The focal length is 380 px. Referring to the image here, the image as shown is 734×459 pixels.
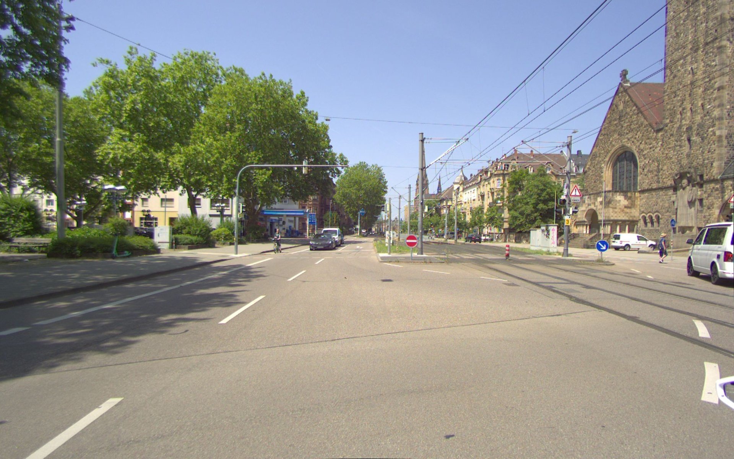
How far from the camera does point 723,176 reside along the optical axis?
3450 centimetres

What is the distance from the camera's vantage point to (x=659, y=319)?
6492 mm

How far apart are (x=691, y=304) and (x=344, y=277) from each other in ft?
28.3

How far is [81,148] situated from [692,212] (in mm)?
68153

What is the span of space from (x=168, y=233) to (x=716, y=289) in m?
28.5

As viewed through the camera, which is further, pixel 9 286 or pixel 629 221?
pixel 629 221

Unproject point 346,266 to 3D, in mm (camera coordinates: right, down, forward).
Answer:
(-977, 1364, 15643)

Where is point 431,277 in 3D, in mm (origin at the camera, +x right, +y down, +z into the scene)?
(1948, 1372, 11839)

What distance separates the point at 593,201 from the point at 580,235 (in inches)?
181

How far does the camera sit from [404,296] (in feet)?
28.4

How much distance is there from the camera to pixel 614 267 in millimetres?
16096

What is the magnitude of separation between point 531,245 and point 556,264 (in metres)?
16.1

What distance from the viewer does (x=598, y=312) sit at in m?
7.07

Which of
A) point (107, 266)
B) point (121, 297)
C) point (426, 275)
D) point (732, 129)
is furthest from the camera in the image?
point (732, 129)

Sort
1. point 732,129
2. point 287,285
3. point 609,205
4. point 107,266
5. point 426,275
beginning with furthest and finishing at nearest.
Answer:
point 609,205
point 732,129
point 107,266
point 426,275
point 287,285

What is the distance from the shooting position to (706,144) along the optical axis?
3624 centimetres

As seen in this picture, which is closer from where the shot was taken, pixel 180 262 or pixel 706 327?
pixel 706 327

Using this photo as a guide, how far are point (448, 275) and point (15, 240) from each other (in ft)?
78.2

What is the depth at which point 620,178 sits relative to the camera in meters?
49.5

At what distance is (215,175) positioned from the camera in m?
39.7

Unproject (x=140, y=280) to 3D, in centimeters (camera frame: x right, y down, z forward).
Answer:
(-702, 143, 1154)

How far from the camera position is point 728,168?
34.3 metres

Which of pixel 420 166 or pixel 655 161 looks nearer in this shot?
pixel 420 166
